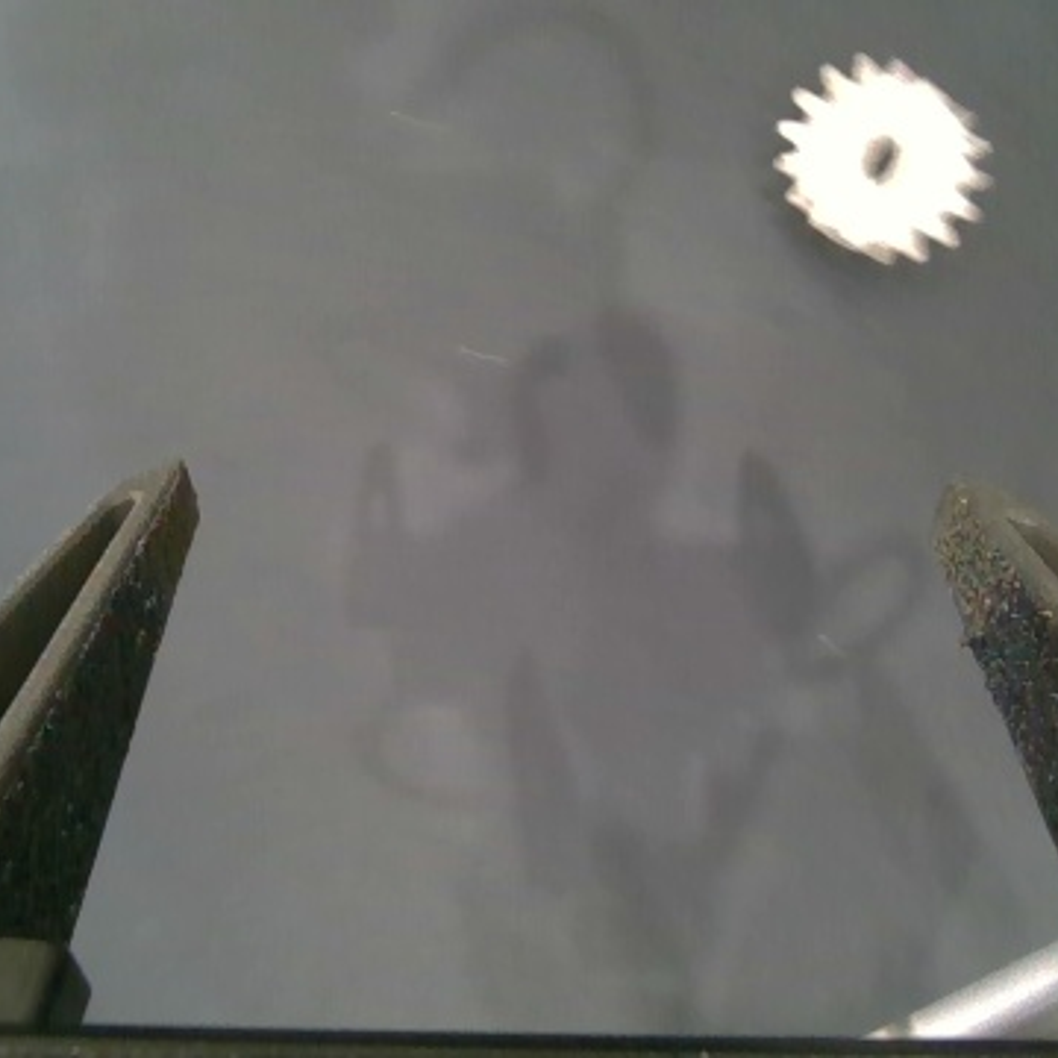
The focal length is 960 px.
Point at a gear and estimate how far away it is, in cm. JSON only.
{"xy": [886, 148], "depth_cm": 23.2}
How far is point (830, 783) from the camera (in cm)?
28.8
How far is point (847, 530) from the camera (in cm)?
27.3
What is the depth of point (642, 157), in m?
0.257
